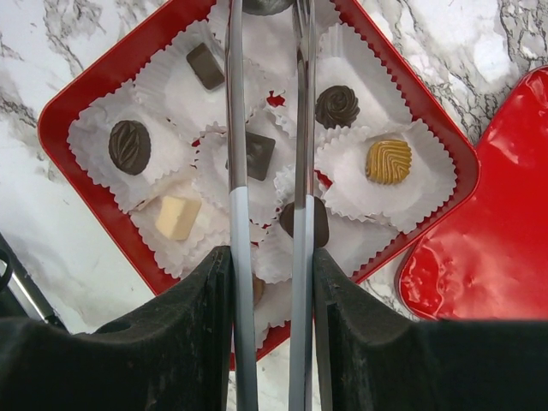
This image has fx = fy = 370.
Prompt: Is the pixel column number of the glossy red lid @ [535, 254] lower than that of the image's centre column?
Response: No.

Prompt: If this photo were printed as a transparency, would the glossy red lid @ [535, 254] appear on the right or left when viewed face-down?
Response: Left.

